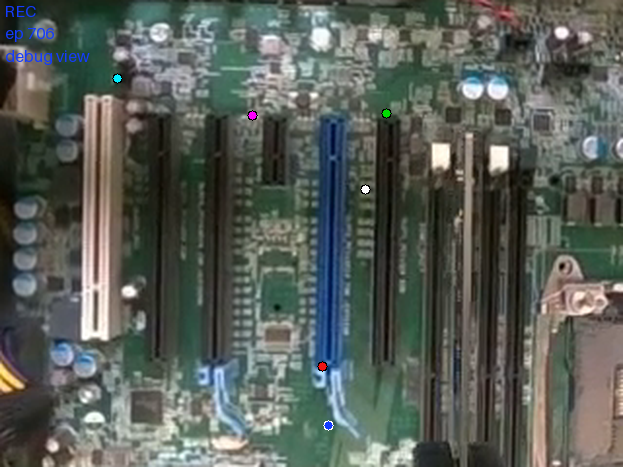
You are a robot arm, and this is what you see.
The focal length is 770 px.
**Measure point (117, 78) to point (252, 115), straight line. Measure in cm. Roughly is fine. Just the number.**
5

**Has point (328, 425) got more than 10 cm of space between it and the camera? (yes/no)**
yes

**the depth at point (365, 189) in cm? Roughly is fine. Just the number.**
28

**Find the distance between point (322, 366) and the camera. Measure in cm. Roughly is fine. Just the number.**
28

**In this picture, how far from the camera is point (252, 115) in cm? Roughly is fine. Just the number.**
29

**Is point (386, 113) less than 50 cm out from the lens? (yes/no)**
yes

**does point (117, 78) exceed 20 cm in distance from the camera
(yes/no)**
yes

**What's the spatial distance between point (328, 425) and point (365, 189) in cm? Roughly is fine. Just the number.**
9

